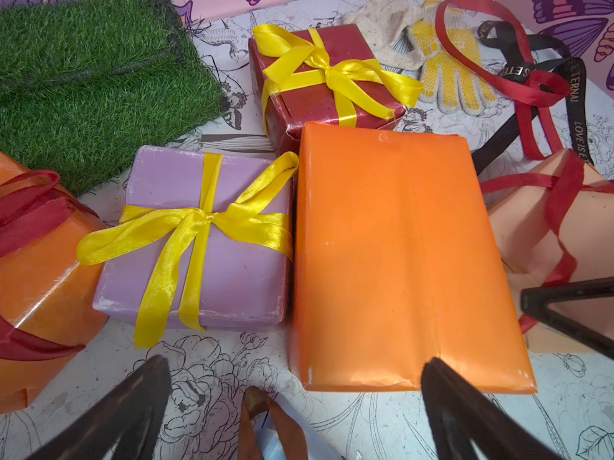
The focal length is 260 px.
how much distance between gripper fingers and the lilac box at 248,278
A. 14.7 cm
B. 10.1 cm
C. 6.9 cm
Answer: B
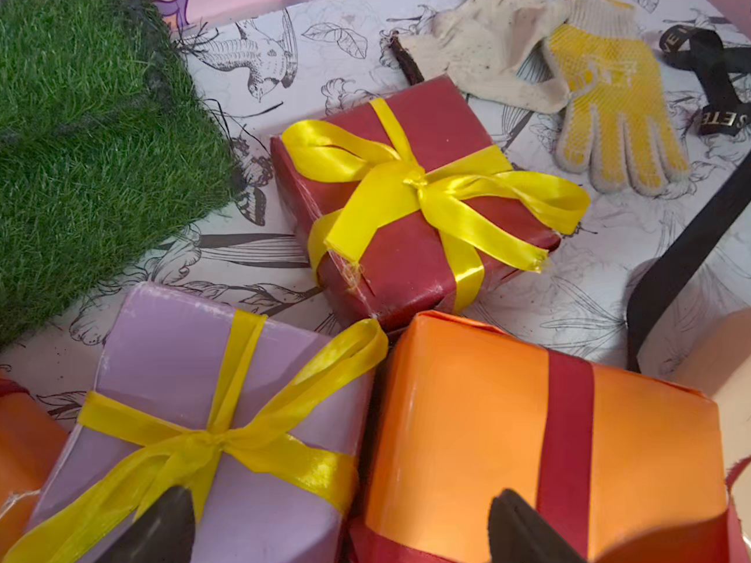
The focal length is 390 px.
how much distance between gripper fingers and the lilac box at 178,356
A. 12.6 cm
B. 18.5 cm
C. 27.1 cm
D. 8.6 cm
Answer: A
